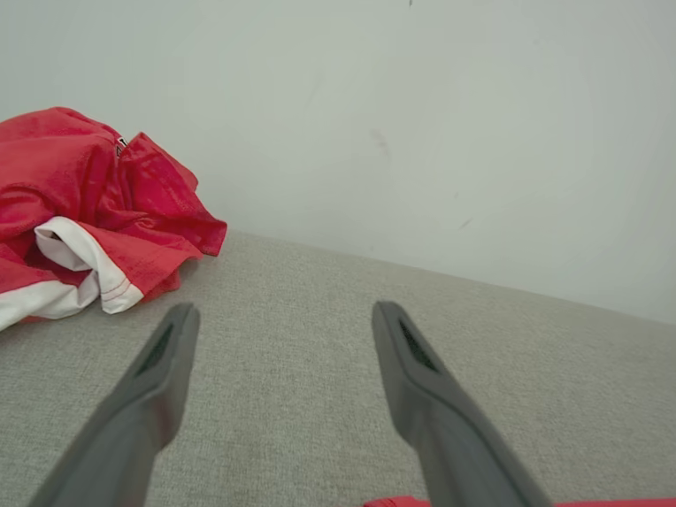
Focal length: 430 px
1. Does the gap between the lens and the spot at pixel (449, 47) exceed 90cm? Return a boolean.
false
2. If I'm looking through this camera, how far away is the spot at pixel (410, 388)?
I'd estimate 8.1cm.
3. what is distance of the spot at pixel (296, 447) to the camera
I'd estimate 20.8cm.
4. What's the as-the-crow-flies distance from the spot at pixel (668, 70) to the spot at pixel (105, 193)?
Approximately 69.3cm.
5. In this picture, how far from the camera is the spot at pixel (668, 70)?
The spot at pixel (668, 70) sits about 61.2cm away.
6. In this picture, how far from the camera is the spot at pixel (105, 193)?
I'd estimate 28.6cm.
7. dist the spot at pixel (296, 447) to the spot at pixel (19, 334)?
Best guess: 16.5cm.
